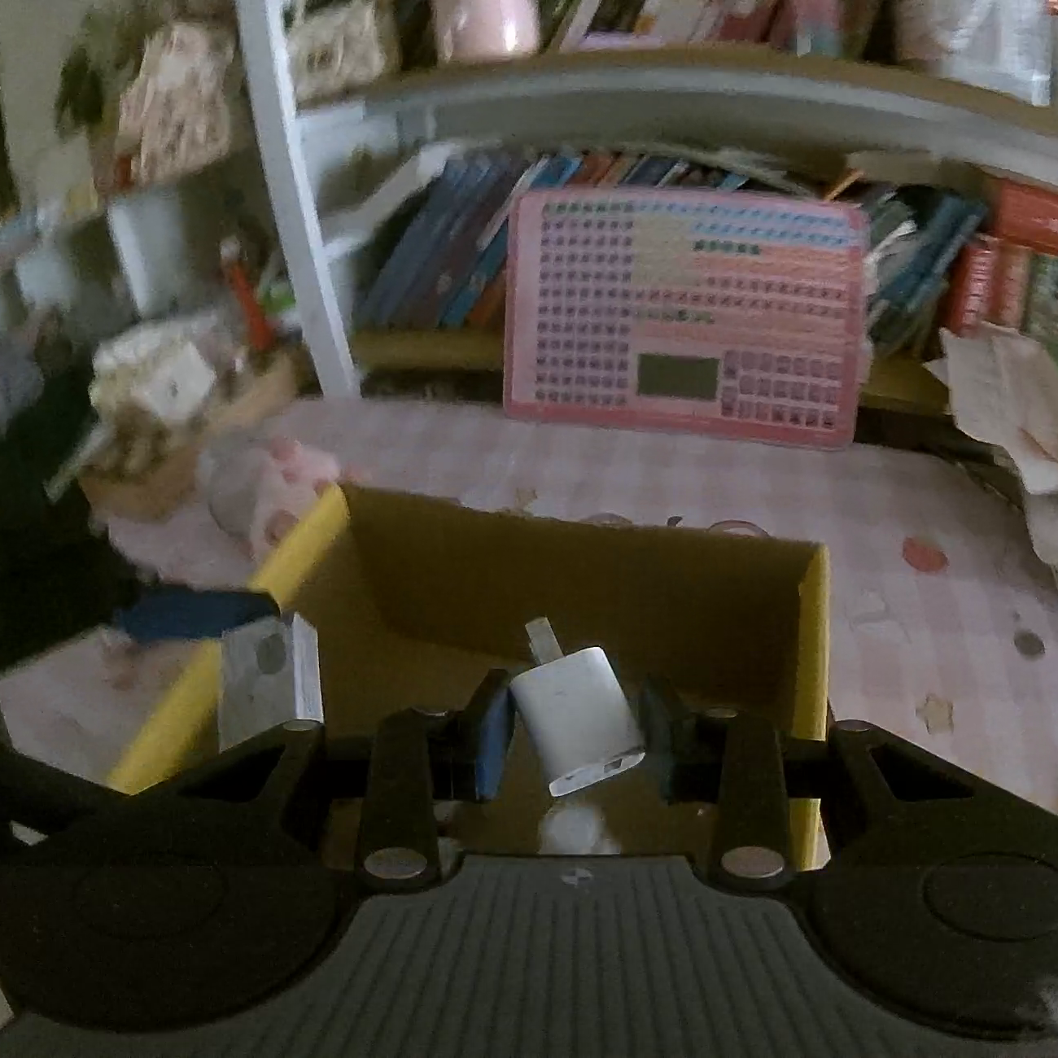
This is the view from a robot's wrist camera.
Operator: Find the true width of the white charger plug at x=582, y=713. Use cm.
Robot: Best guess: 2.3 centimeters.
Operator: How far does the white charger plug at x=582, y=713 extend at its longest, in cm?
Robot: It measures roughly 4.1 centimeters.
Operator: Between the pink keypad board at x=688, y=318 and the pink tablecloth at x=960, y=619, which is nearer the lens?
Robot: Going with the pink tablecloth.
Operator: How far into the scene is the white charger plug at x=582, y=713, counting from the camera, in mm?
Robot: Roughly 131 millimeters from the viewpoint.
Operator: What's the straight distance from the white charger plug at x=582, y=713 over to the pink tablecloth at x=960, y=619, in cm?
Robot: About 33.2 centimeters apart.
